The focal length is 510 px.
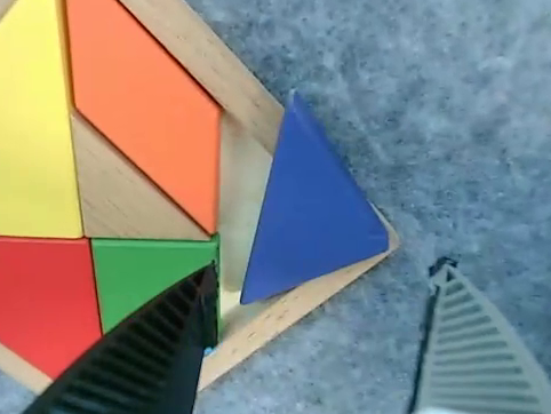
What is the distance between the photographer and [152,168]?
5.13 inches

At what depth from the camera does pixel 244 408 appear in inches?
7.03

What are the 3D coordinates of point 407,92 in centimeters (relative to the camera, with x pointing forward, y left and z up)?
(13.1, -3.3, 2.9)

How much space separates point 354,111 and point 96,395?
0.089m

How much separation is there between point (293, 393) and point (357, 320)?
36 millimetres

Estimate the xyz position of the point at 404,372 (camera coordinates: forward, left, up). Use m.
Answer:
(0.173, -0.042, -0.054)

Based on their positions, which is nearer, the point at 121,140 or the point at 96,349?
the point at 96,349

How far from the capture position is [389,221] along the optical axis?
0.148 m

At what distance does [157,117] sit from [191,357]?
5.7 centimetres

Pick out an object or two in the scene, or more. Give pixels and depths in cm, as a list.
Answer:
- bare wooden triangle [128,198]: 13.3 cm
- blue triangle [305,205]: 12.6 cm
- orange parallelogram [140,95]: 12.2 cm
- red triangle [2,285]: 14.4 cm

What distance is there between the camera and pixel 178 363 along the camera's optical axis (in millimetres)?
97

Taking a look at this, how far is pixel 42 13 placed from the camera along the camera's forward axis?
114 mm

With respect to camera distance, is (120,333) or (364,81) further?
(364,81)

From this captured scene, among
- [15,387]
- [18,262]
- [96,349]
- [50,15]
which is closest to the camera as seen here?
[96,349]

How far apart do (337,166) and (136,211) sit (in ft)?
0.177

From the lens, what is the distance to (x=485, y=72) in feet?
0.423

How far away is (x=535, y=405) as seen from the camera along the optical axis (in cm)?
8.3

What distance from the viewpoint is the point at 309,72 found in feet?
0.421
